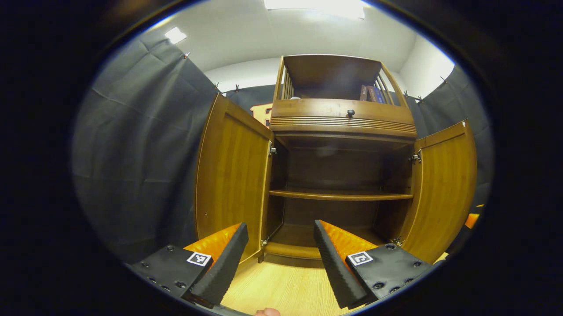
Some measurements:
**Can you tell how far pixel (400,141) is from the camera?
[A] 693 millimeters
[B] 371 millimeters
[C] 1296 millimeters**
[B]

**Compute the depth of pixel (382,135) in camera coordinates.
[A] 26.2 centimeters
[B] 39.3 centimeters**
[B]

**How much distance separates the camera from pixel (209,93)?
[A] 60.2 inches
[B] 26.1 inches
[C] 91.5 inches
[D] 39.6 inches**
[D]

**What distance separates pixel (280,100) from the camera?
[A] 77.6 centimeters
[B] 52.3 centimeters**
[B]

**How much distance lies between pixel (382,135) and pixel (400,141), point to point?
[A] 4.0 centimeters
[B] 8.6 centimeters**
[B]

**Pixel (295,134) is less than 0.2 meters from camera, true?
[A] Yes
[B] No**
[B]

